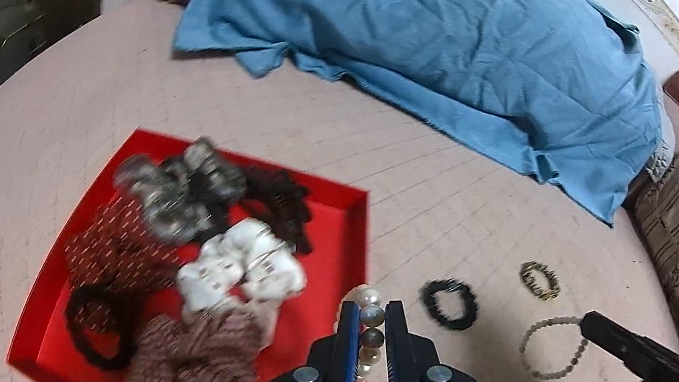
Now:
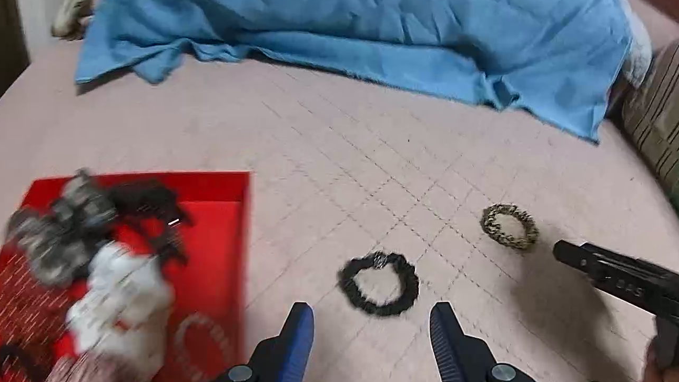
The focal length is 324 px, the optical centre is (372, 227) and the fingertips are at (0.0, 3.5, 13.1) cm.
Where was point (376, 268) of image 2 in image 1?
[448, 292]
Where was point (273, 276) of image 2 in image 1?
[373, 282]
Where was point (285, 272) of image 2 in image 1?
[382, 281]
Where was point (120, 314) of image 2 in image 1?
[240, 286]
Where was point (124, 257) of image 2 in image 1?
[269, 236]
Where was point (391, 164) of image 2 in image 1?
[460, 211]
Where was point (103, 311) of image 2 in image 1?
[227, 278]
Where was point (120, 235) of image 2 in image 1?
[232, 211]
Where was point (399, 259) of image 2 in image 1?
[465, 289]
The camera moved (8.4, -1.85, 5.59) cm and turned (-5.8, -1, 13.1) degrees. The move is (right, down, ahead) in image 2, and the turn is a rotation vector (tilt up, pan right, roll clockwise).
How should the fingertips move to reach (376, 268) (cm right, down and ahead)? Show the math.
Same point in image 1: (448, 292)
Lens distortion: small
Without the rotation = (448, 292) rotated by (5.8, 1, -13.1) degrees = (462, 240)
Parallax in x = 462 − 376 = 86 px
Pixels from centre = 462 − 372 = 90 px
Depth = (focal length × move right − pixels from centre × move ahead) ÷ parallax = (324 × 8.4 − 90 × 5.59) ÷ 86 = (2721.6 − 503.1) ÷ 86 = 2218.5 ÷ 86 = 25.8 cm
Right of the camera = (x − centre x) × depth ÷ focal length = (376 − 372) × 25.8 ÷ 324 = 0.3 cm
Down from the camera = (y − centre y) × depth ÷ focal length = (268 − 227) × 25.8 ÷ 324 = 3.3 cm
Offset = (right, down, depth) − fingertips = (0.3, 3.3, 25.8) − (0.0, 3.5, 13.1) = (0.3, -0.2, 12.7) cm
Would closing now pinch that exact spot? no
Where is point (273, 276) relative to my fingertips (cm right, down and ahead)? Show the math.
Same point in image 1: (373, 282)
Lens distortion: small
Without the rotation = (373, 282) rotated by (5.8, 1, -13.1) degrees = (387, 247)
Parallax in x = 387 − 273 = 114 px
Pixels from centre = 387 − 372 = 15 px
Depth = (focal length × move right − pixels from centre × move ahead) ÷ parallax = (324 × 8.4 − 15 × 5.59) ÷ 114 = (2721.6 − 83.85) ÷ 114 = 2637.75 ÷ 114 = 23.1 cm
Right of the camera ≈ -7.4 cm
Down from the camera ≈ 3.7 cm
Offset = (right, down, depth) − fingertips = (-7.4, 3.7, 23.1) − (0.0, 3.5, 13.1) = (-7.4, 0.2, 10.0) cm
Would closing now pinch that exact spot? no
